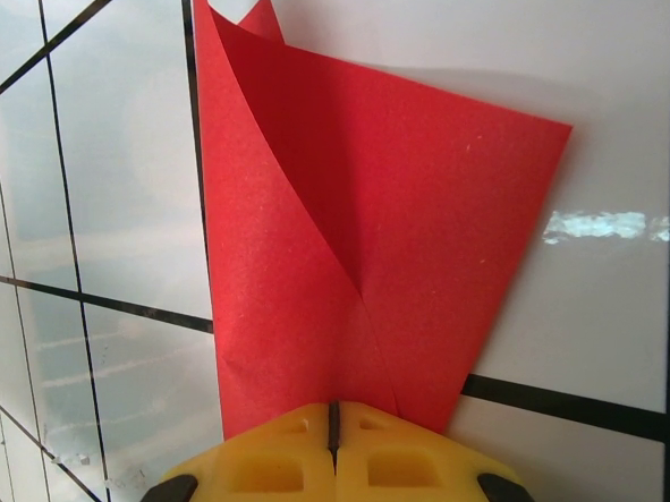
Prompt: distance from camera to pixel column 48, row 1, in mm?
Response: approximately 169 mm

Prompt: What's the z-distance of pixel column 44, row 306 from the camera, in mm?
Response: approximately 219 mm

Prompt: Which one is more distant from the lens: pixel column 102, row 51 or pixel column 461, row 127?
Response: pixel column 102, row 51

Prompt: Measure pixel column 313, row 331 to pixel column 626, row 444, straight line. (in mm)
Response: approximately 52 mm

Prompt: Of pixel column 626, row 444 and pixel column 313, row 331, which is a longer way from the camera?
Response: pixel column 313, row 331

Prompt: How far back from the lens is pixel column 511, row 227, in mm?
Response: approximately 65 mm

